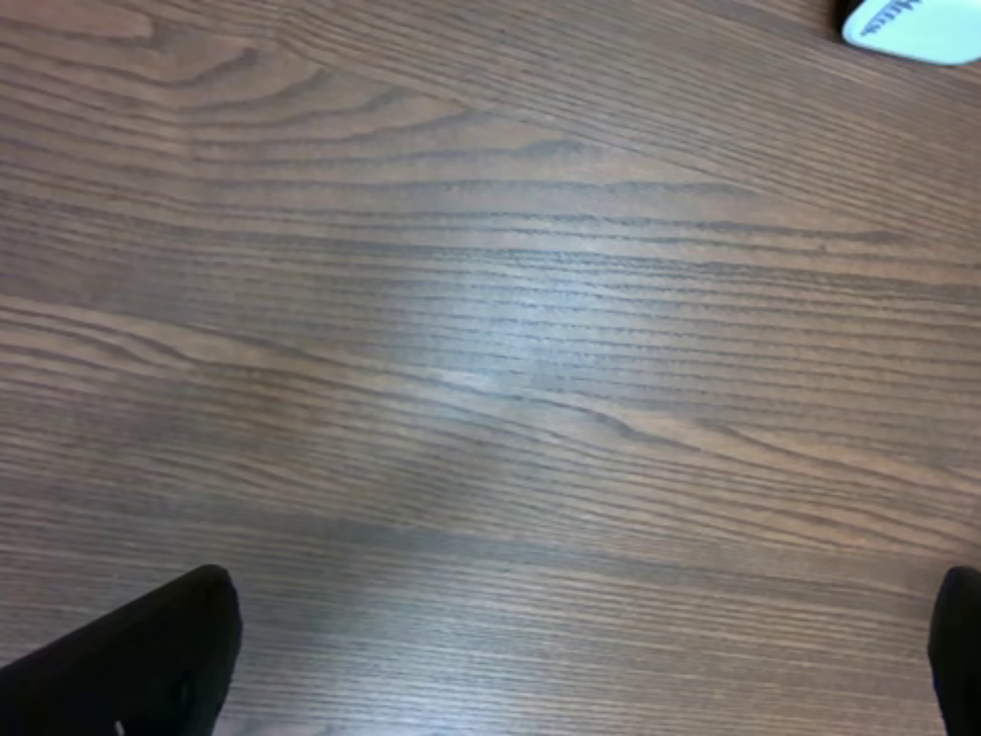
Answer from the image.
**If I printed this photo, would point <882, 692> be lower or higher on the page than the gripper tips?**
lower

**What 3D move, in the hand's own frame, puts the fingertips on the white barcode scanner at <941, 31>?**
0.184 meters right, 0.079 meters up and 0.299 meters forward

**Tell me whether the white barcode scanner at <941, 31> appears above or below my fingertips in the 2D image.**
above

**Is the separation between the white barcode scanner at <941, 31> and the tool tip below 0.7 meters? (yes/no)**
yes

